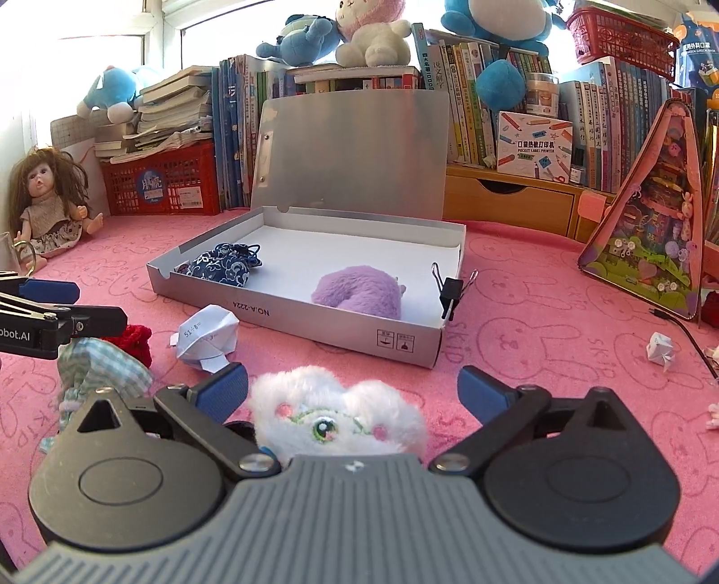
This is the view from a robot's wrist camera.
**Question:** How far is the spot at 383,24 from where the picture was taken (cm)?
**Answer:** 45.3 centimetres.

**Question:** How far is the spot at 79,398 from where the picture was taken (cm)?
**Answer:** 12.6 centimetres.

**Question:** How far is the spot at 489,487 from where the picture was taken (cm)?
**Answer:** 4.8 centimetres.

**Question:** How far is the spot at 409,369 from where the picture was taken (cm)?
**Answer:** 22.8 centimetres.

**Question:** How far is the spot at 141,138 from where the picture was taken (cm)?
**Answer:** 53.1 centimetres.

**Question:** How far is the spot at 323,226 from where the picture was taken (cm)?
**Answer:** 45.6 centimetres.

